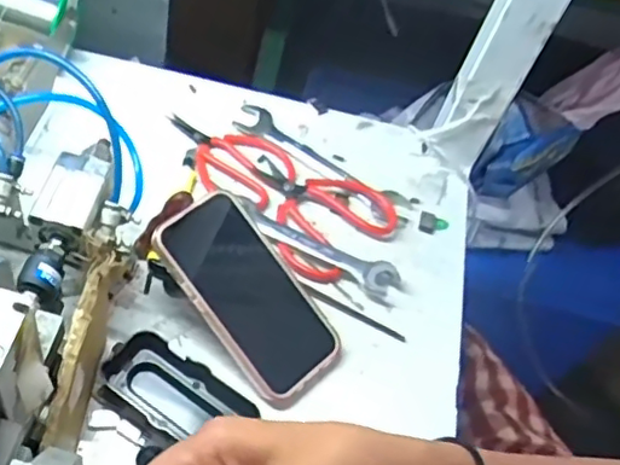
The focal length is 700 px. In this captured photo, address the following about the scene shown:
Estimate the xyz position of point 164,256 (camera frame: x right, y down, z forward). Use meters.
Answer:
(-0.102, 0.017, 0.476)

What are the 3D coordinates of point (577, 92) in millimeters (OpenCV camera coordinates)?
(310, -163, 944)

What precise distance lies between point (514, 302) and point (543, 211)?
0.446ft

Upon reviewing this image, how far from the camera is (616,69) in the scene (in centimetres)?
90.0

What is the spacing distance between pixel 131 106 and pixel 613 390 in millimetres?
1049

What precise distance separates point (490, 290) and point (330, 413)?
60.7cm

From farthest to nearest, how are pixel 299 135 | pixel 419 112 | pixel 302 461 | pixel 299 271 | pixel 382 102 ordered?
1. pixel 382 102
2. pixel 419 112
3. pixel 299 135
4. pixel 299 271
5. pixel 302 461

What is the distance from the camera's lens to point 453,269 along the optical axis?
606mm

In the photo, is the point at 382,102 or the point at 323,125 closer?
the point at 323,125

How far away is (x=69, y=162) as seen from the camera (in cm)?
44.8

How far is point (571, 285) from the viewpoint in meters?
1.094

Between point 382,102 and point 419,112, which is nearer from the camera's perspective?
point 419,112

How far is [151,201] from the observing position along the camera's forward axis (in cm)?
58.5

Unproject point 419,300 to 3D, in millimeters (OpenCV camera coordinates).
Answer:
(82, 56, 573)

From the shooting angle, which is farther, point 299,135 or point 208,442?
point 299,135

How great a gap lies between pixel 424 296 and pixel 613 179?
22.37 inches

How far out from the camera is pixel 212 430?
30.0 centimetres

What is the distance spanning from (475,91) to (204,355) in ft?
1.013

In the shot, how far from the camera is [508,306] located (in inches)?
41.96

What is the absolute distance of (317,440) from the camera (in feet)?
0.985

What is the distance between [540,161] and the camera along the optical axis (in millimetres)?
1002

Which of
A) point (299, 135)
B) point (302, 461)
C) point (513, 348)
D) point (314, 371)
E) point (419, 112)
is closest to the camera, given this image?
point (302, 461)

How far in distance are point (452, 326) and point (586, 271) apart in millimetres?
636
